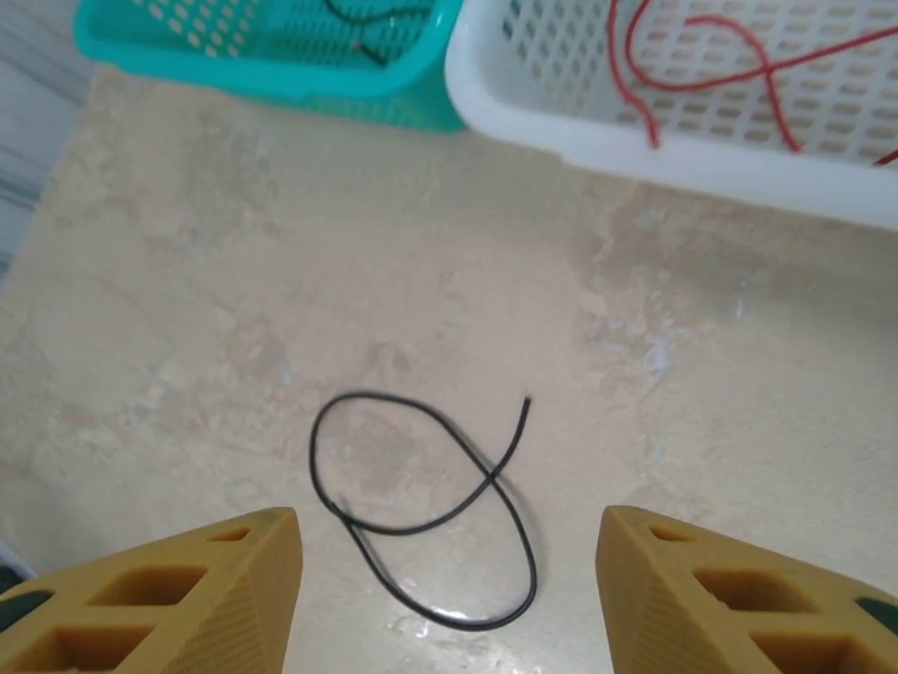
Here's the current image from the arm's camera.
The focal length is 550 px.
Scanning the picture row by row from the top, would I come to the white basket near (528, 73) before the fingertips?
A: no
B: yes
B
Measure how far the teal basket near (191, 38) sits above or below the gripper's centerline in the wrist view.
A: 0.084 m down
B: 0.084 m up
B
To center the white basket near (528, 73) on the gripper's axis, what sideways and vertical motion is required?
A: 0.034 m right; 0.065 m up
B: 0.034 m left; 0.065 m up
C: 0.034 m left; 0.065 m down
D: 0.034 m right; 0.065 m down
A
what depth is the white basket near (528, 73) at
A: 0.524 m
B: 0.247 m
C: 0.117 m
B
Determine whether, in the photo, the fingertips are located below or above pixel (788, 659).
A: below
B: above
B
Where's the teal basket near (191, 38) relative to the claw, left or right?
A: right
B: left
B
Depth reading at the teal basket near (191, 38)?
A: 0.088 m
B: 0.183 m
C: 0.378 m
C
